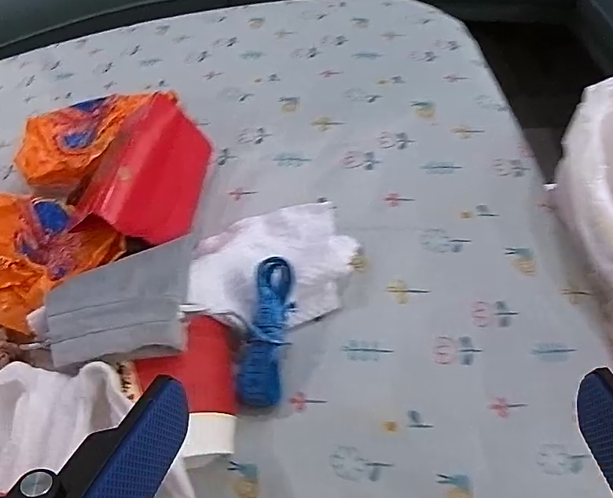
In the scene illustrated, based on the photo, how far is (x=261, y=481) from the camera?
208mm

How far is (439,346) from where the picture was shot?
0.236 meters

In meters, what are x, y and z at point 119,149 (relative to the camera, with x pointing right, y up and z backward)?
(-0.111, 0.057, -0.267)

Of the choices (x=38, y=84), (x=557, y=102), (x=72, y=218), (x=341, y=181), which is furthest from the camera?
(x=557, y=102)

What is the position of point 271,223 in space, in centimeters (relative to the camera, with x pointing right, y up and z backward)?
(-2.1, 1.5, -28.8)

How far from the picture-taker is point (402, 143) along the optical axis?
0.318 meters

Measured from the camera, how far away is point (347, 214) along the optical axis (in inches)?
11.38

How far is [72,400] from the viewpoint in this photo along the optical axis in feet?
0.612

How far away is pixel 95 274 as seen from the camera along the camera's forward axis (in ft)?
0.705

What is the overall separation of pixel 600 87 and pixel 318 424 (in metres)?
0.288

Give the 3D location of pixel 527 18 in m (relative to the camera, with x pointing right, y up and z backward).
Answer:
(0.452, 0.495, -0.874)

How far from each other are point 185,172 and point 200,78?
0.131m

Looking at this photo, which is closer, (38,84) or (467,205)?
(467,205)

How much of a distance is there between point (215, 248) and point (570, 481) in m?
0.224

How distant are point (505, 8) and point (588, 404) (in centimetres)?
96.8

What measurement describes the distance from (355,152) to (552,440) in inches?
8.37

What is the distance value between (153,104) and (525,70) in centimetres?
104.5

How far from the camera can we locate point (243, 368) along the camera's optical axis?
0.229m

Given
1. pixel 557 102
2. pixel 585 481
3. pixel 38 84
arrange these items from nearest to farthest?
1. pixel 585 481
2. pixel 38 84
3. pixel 557 102

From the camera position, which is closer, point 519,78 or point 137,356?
point 137,356

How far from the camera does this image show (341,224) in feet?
0.936

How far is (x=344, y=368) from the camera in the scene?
23.5 centimetres

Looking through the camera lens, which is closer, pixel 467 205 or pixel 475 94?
pixel 467 205
